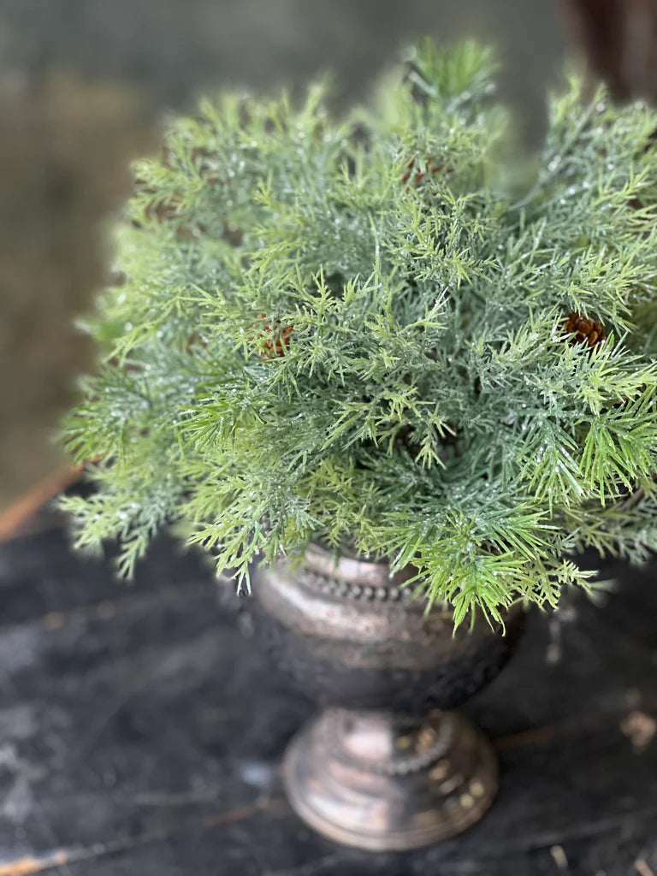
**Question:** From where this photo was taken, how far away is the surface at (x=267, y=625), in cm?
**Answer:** 61.9 centimeters

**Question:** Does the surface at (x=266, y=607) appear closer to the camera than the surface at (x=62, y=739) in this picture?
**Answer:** yes

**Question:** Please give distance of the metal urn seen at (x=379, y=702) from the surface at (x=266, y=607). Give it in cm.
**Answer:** 6.7 centimeters

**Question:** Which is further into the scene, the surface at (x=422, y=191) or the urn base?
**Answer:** the urn base

